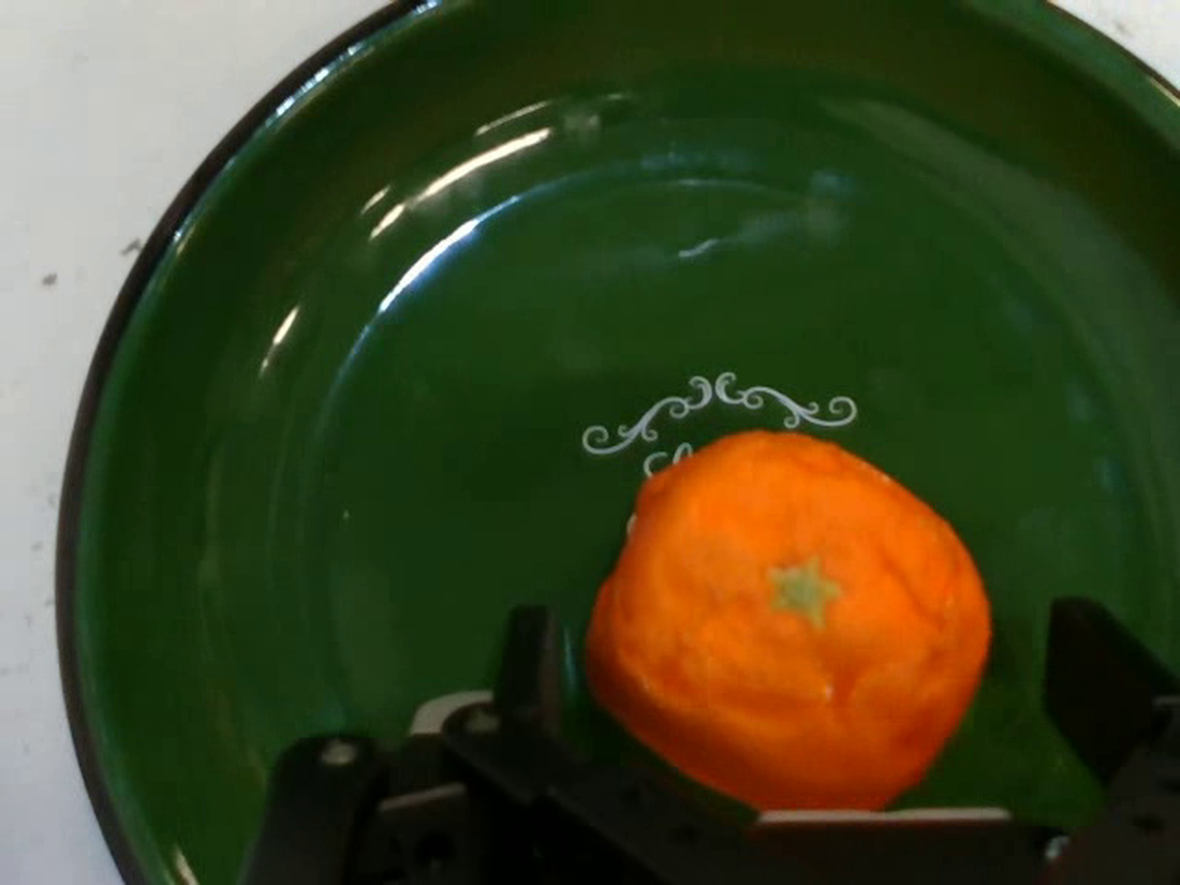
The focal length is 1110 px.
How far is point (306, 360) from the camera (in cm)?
22.0
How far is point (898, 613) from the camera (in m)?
0.165
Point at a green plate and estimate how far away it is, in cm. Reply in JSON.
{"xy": [240, 460], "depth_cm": 21.5}
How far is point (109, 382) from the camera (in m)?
0.198
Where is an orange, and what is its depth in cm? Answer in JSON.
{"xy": [791, 618], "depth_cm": 16.5}
